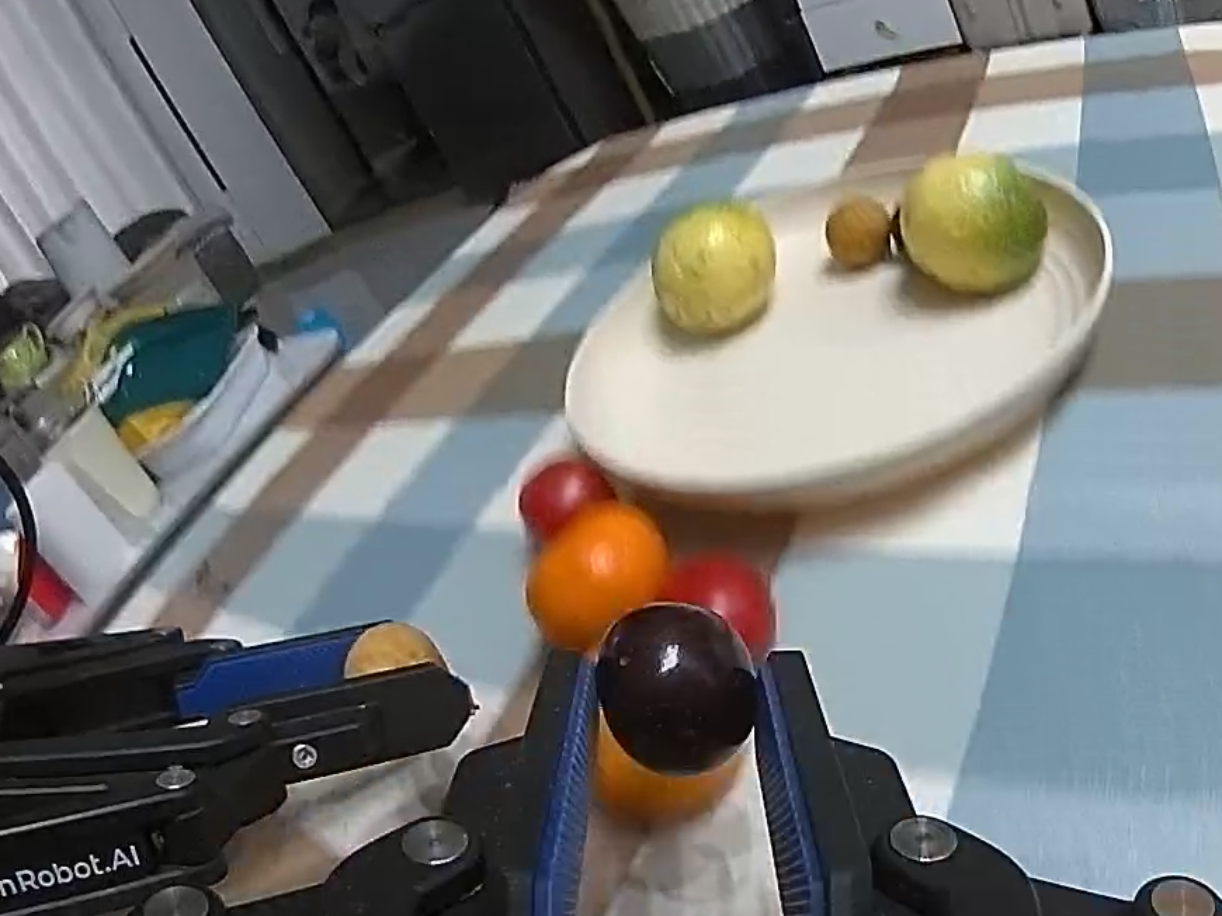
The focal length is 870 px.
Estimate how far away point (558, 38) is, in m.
2.128
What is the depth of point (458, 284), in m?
0.551
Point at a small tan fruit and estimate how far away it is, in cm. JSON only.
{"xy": [386, 646], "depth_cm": 17.5}
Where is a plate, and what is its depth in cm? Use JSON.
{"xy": [870, 380], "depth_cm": 28.1}
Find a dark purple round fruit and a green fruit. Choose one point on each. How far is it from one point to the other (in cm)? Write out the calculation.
Dark purple round fruit: at (674, 677), depth ≈ 11.6 cm
Green fruit: at (971, 221), depth ≈ 26.3 cm
Gap in the image plane ≈ 14.7 cm
Depth gap = 26.3 - 11.6 = 14.7 cm
Straight-line distance = sqrt(gap in the image plane^2 + depth gap^2) = sqrt(14.7^2 + 14.7^2) = 20.8 cm
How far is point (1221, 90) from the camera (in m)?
0.347
